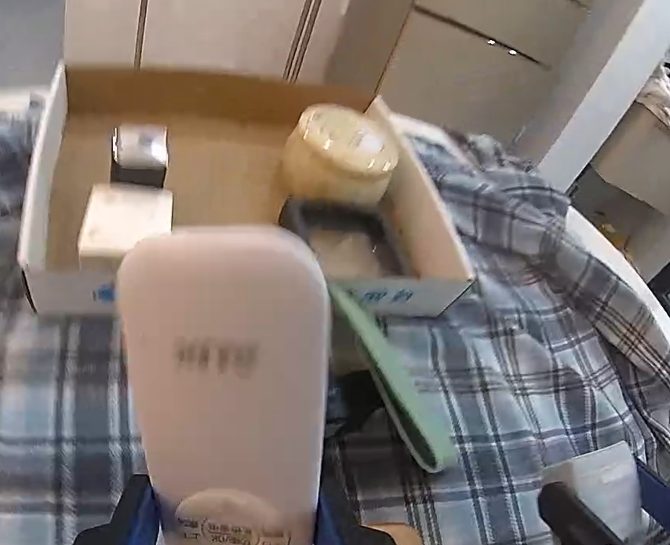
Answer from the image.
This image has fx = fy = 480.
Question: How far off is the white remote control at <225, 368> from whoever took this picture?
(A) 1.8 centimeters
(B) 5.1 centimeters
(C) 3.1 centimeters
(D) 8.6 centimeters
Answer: D

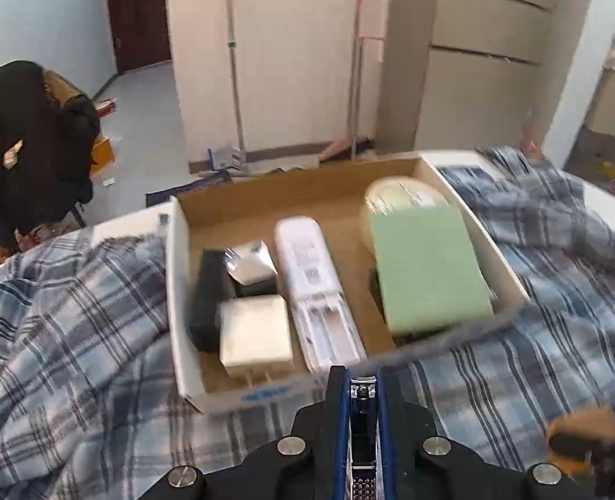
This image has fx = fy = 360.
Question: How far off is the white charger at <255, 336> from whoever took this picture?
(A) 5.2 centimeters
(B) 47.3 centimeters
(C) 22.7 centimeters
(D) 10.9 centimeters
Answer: C

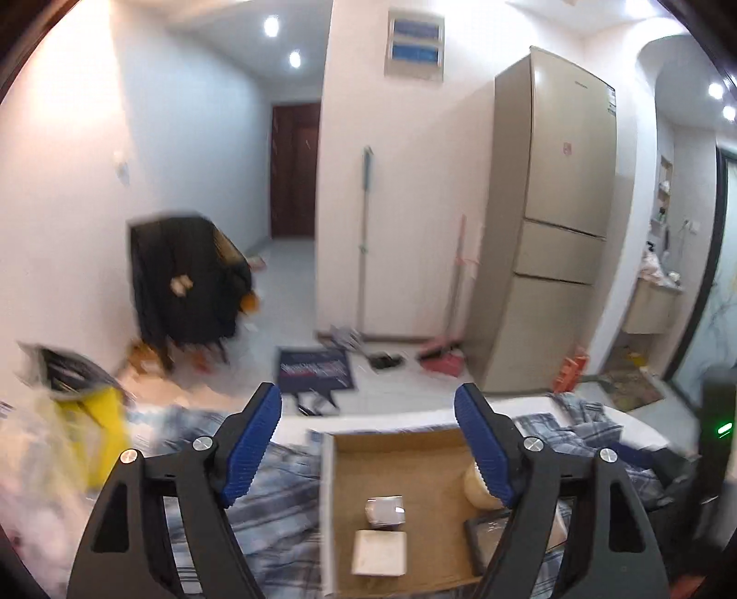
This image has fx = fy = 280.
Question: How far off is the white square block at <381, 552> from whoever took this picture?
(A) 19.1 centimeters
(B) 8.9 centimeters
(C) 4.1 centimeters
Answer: A

